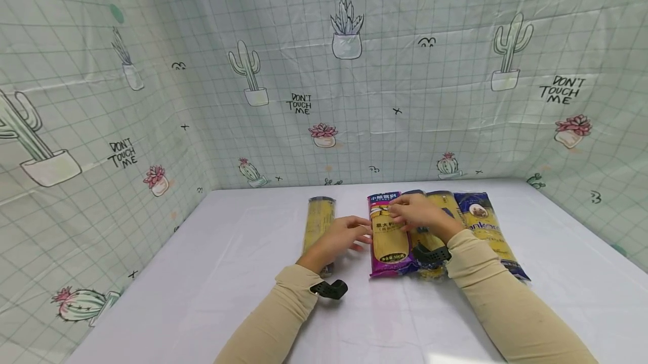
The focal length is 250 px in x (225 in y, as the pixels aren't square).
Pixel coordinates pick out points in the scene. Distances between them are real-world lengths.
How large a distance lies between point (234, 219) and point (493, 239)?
63.1cm

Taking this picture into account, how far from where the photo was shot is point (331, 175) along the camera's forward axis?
2.626ft

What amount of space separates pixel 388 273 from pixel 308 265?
170 millimetres

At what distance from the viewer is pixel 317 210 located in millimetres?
658

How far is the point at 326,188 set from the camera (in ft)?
2.650

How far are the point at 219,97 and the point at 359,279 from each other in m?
0.619

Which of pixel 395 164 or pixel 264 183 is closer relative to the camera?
pixel 395 164

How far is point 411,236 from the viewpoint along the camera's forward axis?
54.9cm

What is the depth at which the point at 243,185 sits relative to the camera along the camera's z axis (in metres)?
0.844

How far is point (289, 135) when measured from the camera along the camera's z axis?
714 mm

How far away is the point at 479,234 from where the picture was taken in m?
0.533

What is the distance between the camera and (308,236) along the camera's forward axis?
57.9 cm

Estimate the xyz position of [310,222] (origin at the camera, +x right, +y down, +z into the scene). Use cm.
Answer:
(-2.6, 11.1, 62.2)

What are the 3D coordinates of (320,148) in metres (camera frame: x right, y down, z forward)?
(0.000, -0.114, 0.739)

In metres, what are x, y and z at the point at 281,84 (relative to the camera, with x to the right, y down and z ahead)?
(-0.098, -0.279, 0.626)

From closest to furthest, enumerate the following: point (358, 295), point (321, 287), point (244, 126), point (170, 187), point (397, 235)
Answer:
point (321, 287) < point (358, 295) < point (397, 235) < point (170, 187) < point (244, 126)

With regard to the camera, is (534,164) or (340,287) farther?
(534,164)

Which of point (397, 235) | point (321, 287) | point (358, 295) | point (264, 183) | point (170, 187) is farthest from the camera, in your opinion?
point (264, 183)

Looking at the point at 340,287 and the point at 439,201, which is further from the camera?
the point at 439,201

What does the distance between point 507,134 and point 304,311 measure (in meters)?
0.676

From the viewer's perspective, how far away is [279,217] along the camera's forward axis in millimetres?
696

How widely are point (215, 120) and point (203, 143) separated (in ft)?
0.304

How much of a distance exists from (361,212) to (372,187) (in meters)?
0.132
